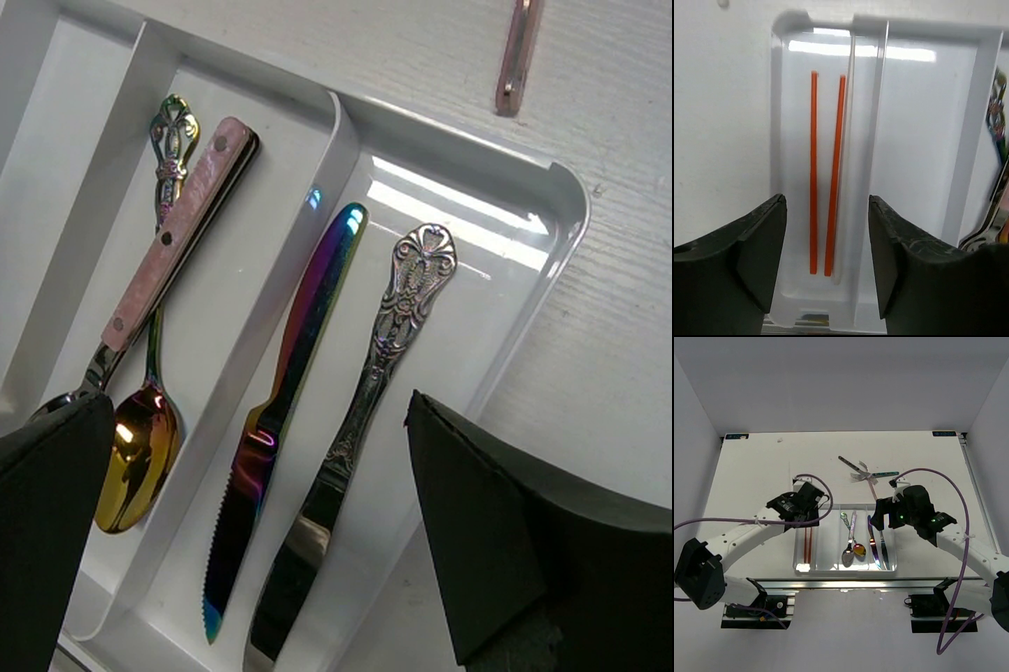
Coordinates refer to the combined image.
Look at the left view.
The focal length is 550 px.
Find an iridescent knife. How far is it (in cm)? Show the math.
Location: (283, 406)
Edge pixels: (203, 607), (349, 205)
Apparent span = sqrt((349 - 203)^2 + (607 - 205)^2) = 428 px
Real span: about 20.0 cm
Distance from the camera = focal length * real span / apparent span = 550 * 20.0 / 428 = 25.7 cm
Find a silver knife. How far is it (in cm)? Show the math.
Location: (374, 380)
Edge pixels: (248, 645), (440, 226)
Apparent span = sqrt((440 - 248)^2 + (645 - 226)^2) = 461 px
Real span: about 21.0 cm
Distance from the camera = focal length * real span / apparent span = 550 * 21.0 / 461 = 25.1 cm
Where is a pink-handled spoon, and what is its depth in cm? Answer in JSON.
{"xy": [178, 231], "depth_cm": 23.7}
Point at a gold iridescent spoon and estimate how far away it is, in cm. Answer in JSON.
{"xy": [136, 469], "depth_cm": 24.3}
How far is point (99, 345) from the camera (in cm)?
28.2
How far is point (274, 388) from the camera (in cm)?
25.0
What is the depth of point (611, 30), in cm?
20.7
